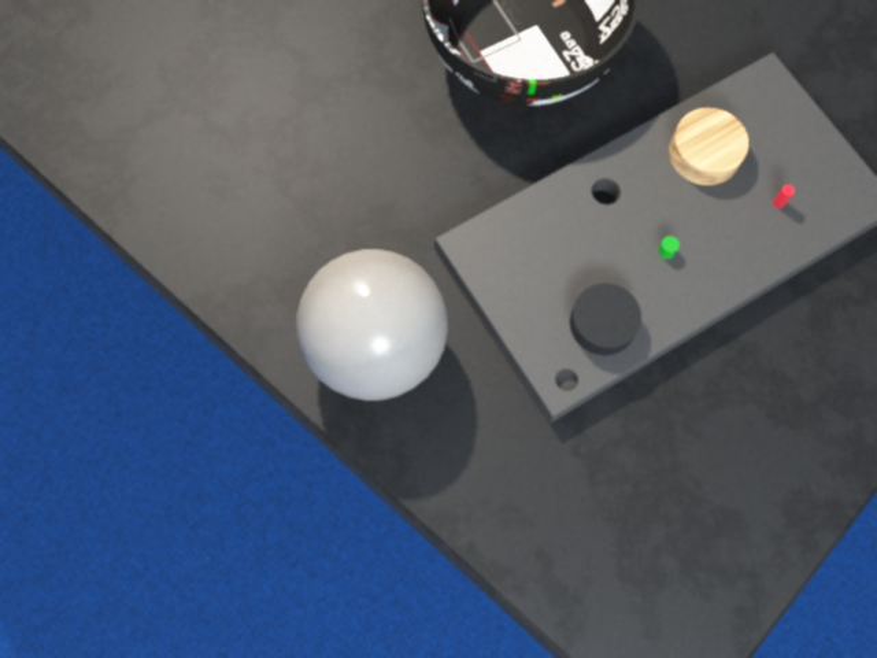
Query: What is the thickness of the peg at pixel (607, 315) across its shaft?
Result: 0.031 m
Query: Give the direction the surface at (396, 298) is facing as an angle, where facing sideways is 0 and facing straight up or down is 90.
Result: 68°
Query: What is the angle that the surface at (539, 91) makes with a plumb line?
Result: 5°
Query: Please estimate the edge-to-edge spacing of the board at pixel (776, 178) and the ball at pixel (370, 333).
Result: 0.022 m
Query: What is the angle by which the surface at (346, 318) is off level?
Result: 23°
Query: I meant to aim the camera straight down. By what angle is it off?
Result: 19°
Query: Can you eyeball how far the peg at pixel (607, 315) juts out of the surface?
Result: 0.012 m
